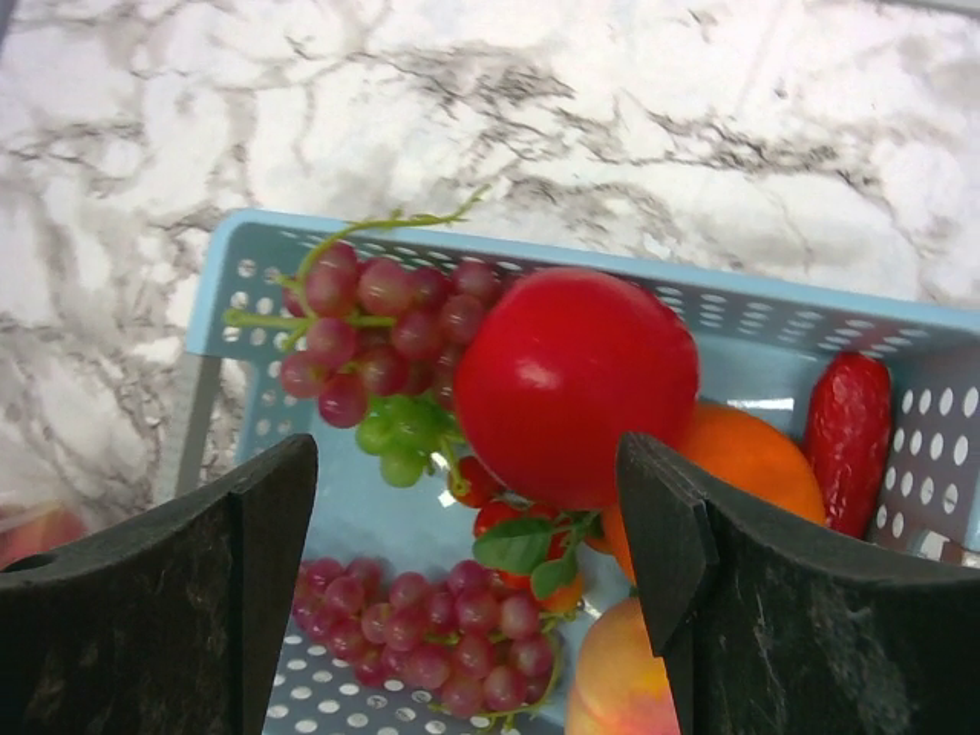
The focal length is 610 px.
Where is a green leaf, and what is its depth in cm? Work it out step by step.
Pixel: (512, 547)
Edges: (473, 545), (548, 545)
Span in pixels = 548 - 473 = 75 px
Actual span ~ 2.9 cm
Depth = focal length * actual span / span in pixels = 610 * 2.9 / 75 = 23.6 cm
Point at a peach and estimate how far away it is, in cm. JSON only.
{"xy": [620, 689], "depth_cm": 20.8}
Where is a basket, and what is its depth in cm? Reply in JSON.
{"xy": [767, 336], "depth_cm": 23.9}
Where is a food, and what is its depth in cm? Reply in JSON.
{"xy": [849, 420], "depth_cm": 22.4}
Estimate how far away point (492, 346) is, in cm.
18.6
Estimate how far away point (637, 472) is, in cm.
13.0
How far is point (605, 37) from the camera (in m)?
0.293
